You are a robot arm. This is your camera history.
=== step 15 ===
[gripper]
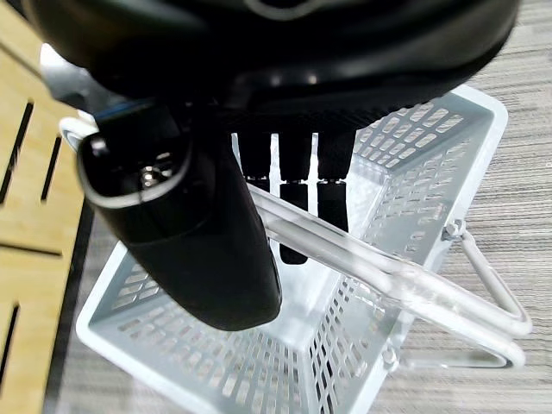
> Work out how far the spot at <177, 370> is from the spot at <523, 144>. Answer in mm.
872 mm
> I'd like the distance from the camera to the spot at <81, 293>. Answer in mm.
709 mm
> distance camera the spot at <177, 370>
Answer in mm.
248 mm
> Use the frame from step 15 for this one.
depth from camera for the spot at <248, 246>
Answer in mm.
68 mm
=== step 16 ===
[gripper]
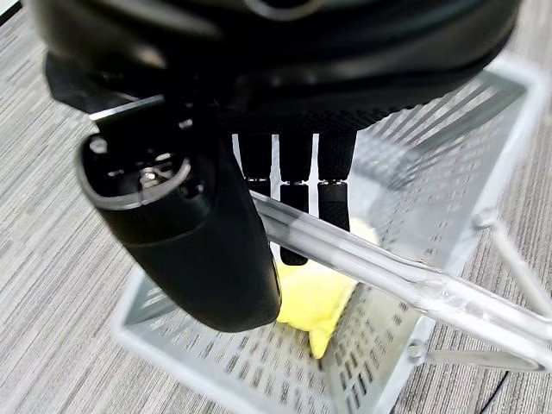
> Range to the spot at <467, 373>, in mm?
494 mm
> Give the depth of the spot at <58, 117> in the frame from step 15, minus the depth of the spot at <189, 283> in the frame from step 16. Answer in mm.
633 mm
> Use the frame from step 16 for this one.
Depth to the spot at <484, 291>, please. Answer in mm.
100 mm
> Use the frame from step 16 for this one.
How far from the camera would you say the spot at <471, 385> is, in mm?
487 mm
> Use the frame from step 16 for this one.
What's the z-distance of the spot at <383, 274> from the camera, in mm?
123 mm
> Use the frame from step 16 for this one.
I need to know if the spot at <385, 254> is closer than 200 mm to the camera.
Yes
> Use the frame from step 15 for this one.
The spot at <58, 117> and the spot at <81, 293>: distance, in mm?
481 mm
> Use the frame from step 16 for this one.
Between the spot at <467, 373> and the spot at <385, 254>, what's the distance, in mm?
558 mm
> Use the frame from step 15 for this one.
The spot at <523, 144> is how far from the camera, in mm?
638 mm
